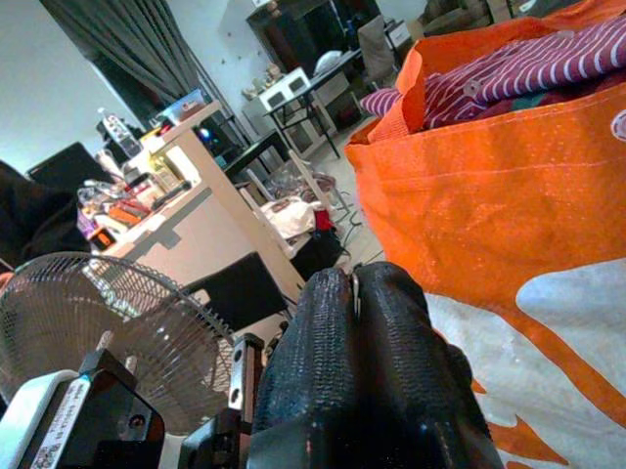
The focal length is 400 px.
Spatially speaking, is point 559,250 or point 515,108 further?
point 515,108

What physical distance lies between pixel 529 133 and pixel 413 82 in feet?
0.296

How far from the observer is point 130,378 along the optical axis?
0.154 metres

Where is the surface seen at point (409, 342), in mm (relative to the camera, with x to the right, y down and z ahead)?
(16, 18, 64)

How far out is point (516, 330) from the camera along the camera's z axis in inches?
8.75

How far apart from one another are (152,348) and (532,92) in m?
0.439

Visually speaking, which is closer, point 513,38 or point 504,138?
point 504,138

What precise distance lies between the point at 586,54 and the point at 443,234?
11.0cm

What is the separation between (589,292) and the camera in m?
0.172

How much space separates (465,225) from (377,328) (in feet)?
0.510

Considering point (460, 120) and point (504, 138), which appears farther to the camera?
point (460, 120)

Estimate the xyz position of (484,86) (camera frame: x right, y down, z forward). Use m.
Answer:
(0.103, -0.086, 0.236)

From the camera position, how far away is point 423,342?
0.065m

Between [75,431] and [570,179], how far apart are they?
189 millimetres

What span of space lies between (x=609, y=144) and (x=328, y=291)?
121 millimetres

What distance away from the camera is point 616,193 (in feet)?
0.463

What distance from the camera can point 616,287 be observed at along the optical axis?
16.2 centimetres

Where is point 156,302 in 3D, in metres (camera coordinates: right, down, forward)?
(-0.187, 0.086, 0.470)

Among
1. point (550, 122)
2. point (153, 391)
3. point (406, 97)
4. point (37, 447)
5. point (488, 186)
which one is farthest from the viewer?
point (153, 391)

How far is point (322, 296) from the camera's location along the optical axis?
0.077 metres

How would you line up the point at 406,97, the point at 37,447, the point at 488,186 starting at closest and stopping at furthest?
1. the point at 37,447
2. the point at 488,186
3. the point at 406,97

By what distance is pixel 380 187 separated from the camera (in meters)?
0.258

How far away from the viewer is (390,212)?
0.260m
